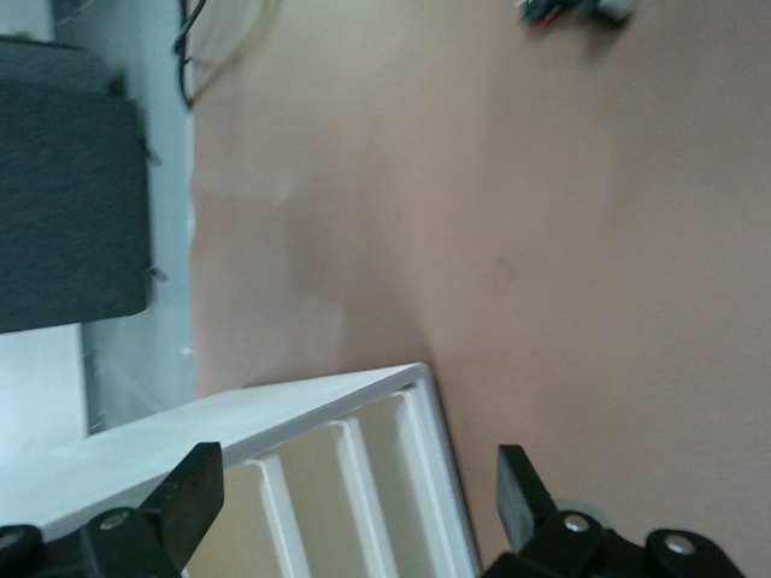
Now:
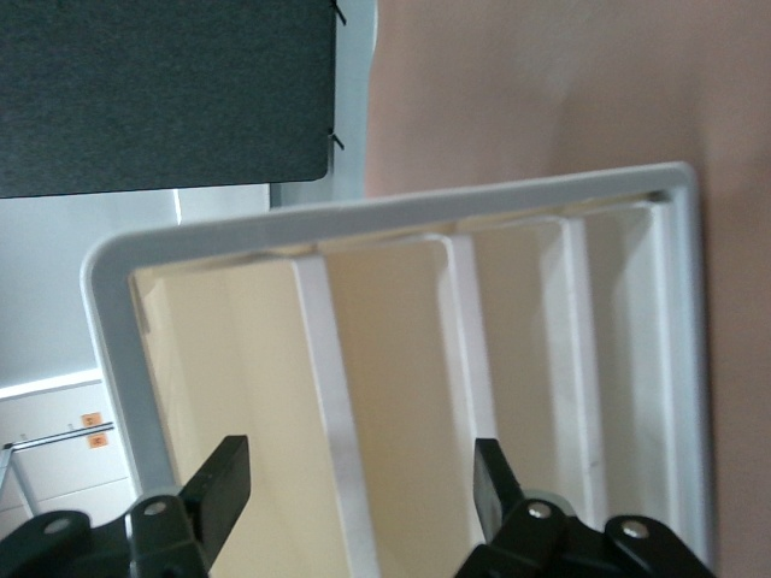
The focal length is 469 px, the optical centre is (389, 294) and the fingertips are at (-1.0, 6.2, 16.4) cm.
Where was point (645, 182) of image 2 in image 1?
[395, 382]
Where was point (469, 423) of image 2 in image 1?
out of view
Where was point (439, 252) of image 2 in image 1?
[256, 471]
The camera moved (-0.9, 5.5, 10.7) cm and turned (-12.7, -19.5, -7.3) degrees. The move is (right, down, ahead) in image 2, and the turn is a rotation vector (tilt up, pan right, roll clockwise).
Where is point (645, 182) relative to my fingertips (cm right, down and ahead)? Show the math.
In image 1: (395, 382)
Lens distortion: small
Without the rotation = (395, 382) rotated by (12.7, 19.5, 7.3) degrees = (555, 289)
Parallax in y = 289 − 182 = 107 px
Pixels from centre = 289 − 294 = -5 px
Depth = (focal length × move down − pixels from centre × move ahead) / parallax = (469 × 5.5 − (-5) × 10.7) / 107 = (2579.5 − (-53.5)) / 107 = 2633 / 107 = 24.6 cm
Right of the camera ≈ 13.6 cm
Down from the camera ≈ -5.9 cm
Offset = (right, down, depth) − fingertips = (13.6, -5.9, 24.6) − (-1.0, 6.2, 16.4) = (14.6, -12.1, 8.2) cm
Between the fingers? no
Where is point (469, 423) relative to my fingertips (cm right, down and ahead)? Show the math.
In image 1: out of view, so can't triangulate
Estimated depth ≈ 21.6 cm
Right of the camera = (x − centre x) × depth / focal length = (469 − 389) × 21.6 / 469 = 3.7 cm
Down from the camera = (y − centre y) × depth / focal length = (423 − 294) × 21.6 / 469 = 5.9 cm
Offset = (right, down, depth) − fingertips = (3.7, 5.9, 21.6) − (-1.0, 6.2, 16.4) = (4.7, -0.3, 5.2) cm
Between the fingers? no
